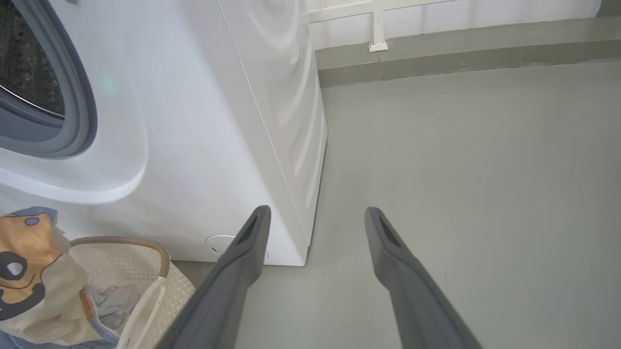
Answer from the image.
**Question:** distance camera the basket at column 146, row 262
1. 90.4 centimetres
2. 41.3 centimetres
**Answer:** 2

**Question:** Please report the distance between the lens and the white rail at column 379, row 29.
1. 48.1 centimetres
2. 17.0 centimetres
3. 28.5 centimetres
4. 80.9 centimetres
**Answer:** 4

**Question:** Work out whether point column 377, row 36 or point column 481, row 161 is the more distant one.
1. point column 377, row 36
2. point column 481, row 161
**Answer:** 1

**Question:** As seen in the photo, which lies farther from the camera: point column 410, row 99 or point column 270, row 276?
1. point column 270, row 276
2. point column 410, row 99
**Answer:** 2

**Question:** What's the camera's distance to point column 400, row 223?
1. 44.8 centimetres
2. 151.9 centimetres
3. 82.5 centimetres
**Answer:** 1

